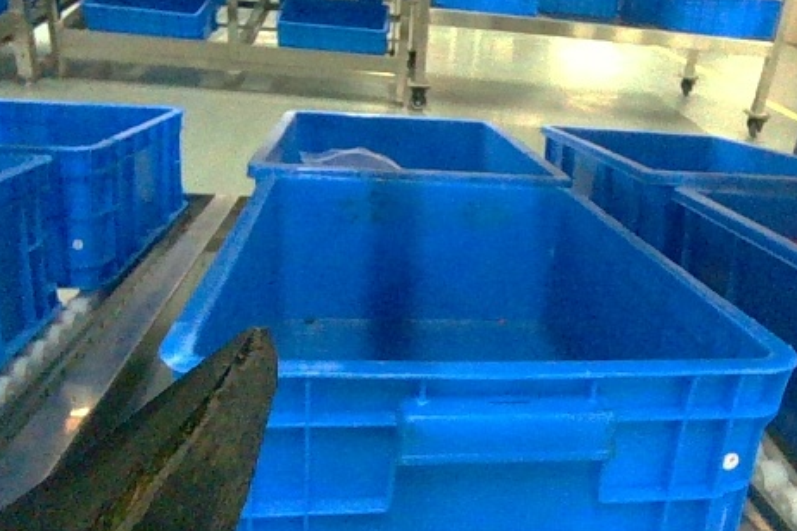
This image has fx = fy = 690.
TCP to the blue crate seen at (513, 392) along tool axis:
16.7 cm
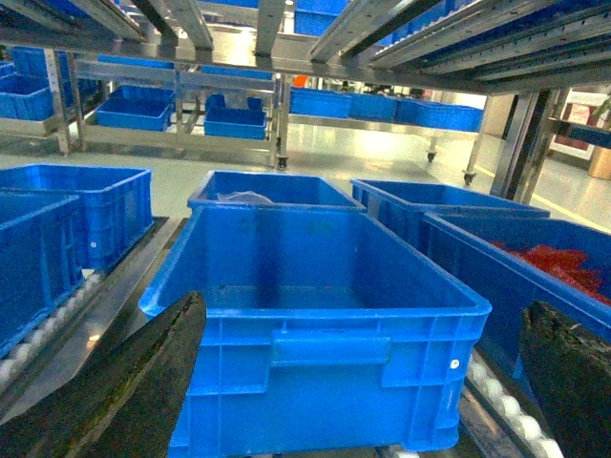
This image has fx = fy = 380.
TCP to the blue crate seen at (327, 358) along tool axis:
15.0 cm
